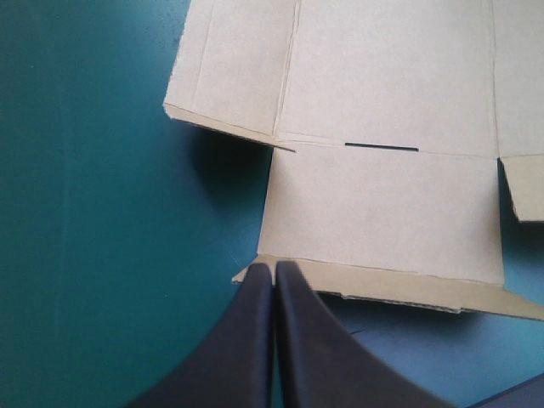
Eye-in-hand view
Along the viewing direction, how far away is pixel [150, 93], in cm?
38.2 centimeters
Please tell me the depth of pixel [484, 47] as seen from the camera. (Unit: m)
0.357 meters
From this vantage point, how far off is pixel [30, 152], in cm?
37.4 centimeters
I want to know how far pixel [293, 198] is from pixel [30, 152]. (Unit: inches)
9.3 inches
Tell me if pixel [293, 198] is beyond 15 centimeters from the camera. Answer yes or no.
yes
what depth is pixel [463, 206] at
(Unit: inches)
12.4 inches
